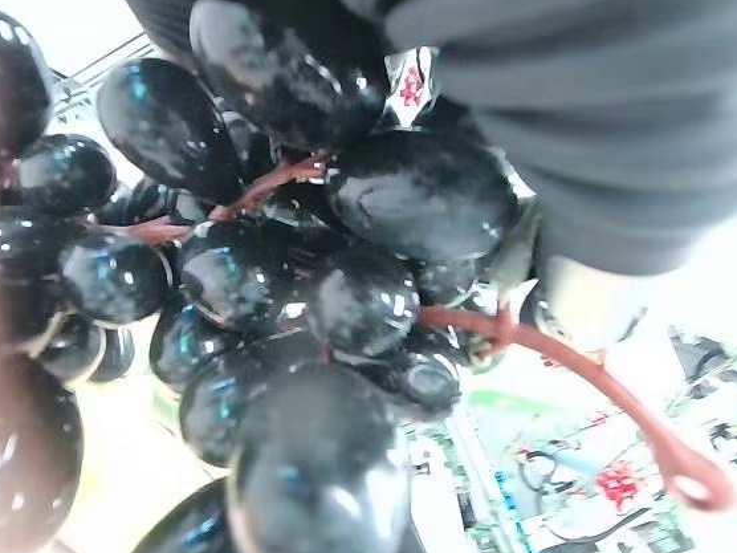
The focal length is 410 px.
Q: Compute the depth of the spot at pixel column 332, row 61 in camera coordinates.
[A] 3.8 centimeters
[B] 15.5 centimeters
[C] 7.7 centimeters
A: [C] 7.7 centimeters
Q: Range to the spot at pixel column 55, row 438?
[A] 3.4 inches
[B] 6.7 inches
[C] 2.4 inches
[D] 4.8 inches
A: [A] 3.4 inches
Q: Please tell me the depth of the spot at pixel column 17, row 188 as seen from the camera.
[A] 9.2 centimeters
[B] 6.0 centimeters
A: [A] 9.2 centimeters
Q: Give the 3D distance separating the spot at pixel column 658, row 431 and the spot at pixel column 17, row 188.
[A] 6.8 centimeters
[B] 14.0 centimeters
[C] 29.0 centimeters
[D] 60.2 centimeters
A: [B] 14.0 centimeters
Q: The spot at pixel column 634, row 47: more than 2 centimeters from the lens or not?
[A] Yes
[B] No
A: [A] Yes
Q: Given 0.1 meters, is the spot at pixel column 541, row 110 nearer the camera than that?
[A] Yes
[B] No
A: [A] Yes
